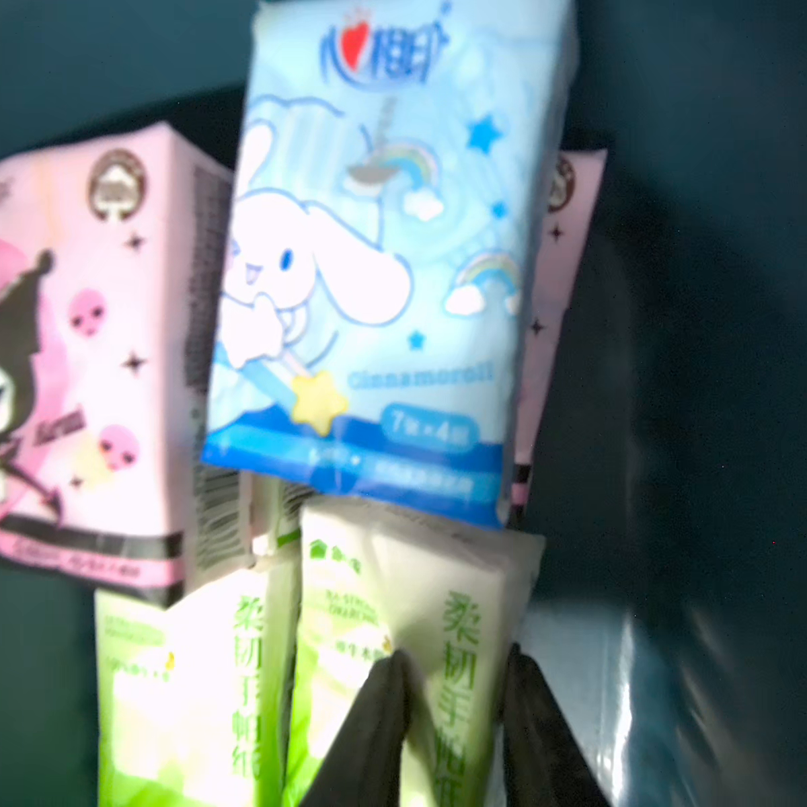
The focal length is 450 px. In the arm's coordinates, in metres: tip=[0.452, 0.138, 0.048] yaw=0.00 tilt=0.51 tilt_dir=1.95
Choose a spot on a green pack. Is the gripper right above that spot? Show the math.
Green pack: at (408, 600)
Where the gripper would land: (450, 673)
Gap right in the image ≈ -0.005 m
Gap up in the image ≈ 0.017 m
Image right, in the arm's axes = (cos(yaw), sin(yaw)) = (cos(0.00), sin(0.00)) = (1.000, 0.000)
Image up, in the arm's axes = (-sin(yaw), cos(yaw)) = (0.000, 1.000)
Move = gap right × image right + gap up × image up = -0.005 × (1.000, 0.000) + 0.017 × (0.000, 1.000) = (-0.005, 0.017) m
Target = tip + move = (0.452, 0.138) + (-0.005, 0.017) = (0.447, 0.155) m
Distance to move = √((-0.005)² + 0.017²) = 0.018 m
Lined up (within 0.02 m)? 0.018 < 0.02, so yes
